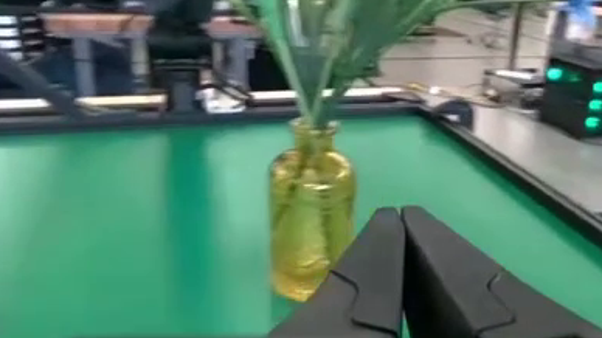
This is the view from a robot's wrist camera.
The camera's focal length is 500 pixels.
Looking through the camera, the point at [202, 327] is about thirty-four centimetres away.
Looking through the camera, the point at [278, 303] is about thirty-six centimetres away.
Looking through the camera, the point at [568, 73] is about three hundred twenty-nine centimetres away.
